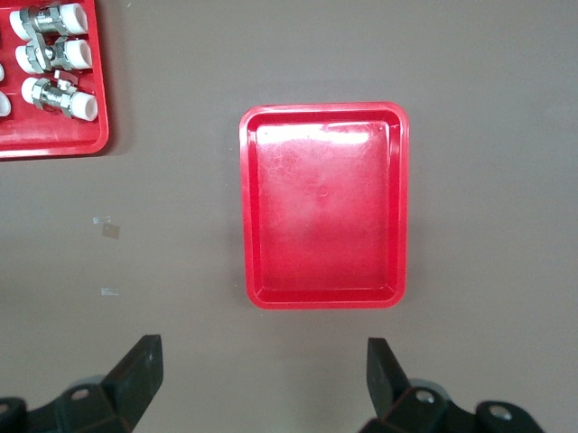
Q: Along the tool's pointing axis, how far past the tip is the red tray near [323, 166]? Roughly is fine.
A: 43 cm
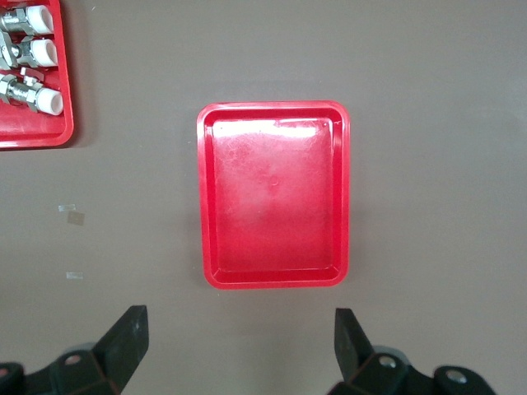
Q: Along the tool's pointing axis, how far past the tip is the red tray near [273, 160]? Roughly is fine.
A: 43 cm
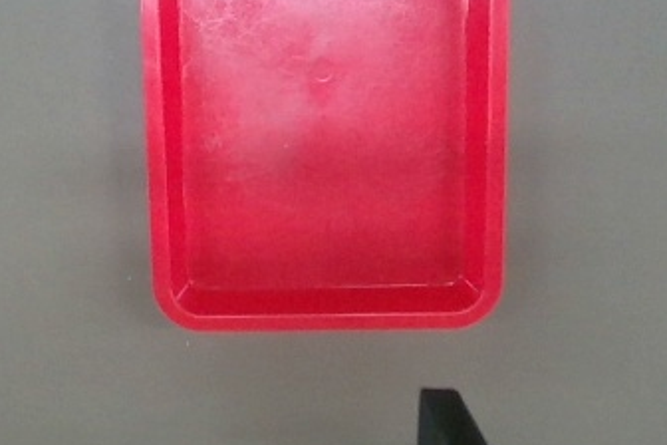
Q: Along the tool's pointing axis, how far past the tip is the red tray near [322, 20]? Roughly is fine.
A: 43 cm
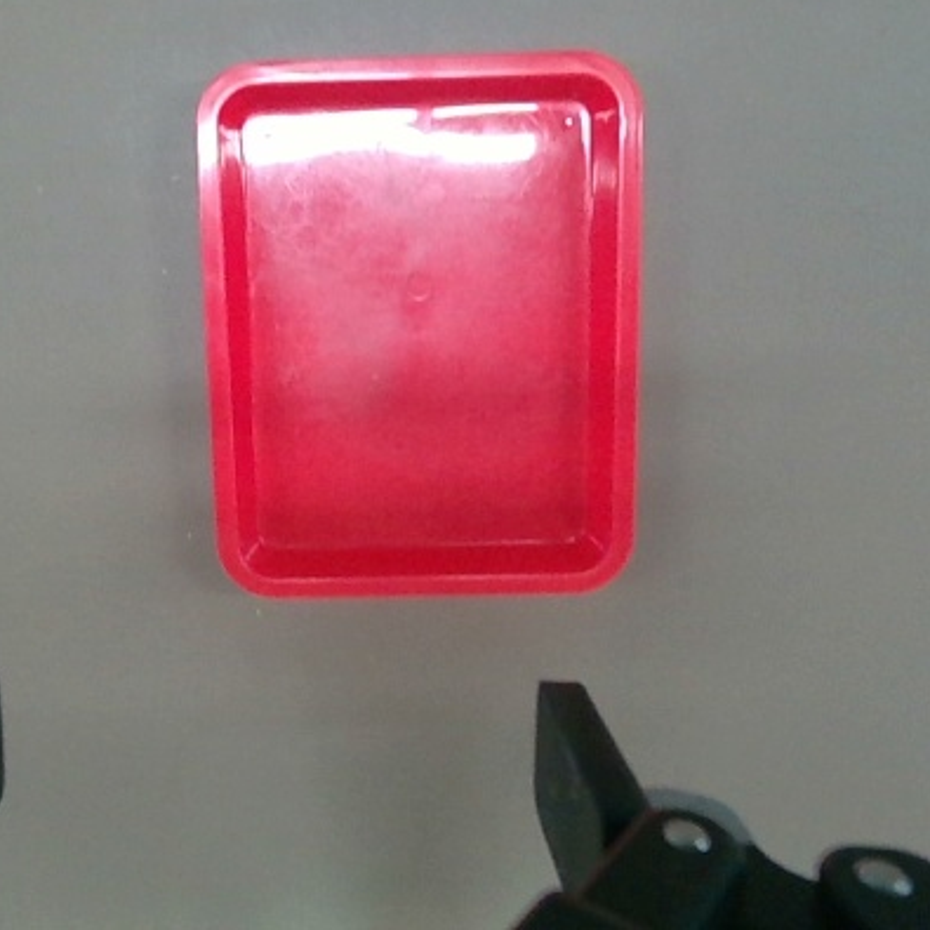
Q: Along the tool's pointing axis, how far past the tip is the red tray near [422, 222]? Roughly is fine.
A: 42 cm
